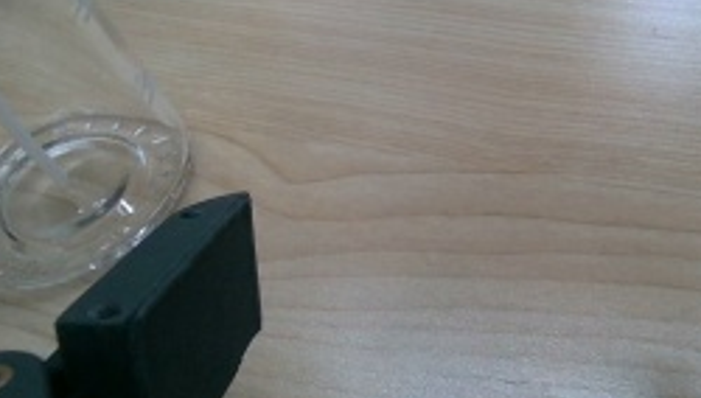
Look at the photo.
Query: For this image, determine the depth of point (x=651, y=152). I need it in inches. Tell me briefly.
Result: The depth of point (x=651, y=152) is 5.7 inches.
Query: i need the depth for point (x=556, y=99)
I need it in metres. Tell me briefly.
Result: Point (x=556, y=99) appears at a camera distance of 0.162 metres.
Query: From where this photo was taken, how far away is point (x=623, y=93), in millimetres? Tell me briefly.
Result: Point (x=623, y=93) has a depth from the camera of 159 millimetres.
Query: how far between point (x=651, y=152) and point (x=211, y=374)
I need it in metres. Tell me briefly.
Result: Point (x=651, y=152) and point (x=211, y=374) sit about 0.117 metres from each other.
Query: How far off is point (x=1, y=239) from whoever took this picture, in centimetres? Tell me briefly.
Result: The depth of point (x=1, y=239) is 16.7 centimetres.
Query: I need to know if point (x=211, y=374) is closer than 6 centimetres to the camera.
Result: No.
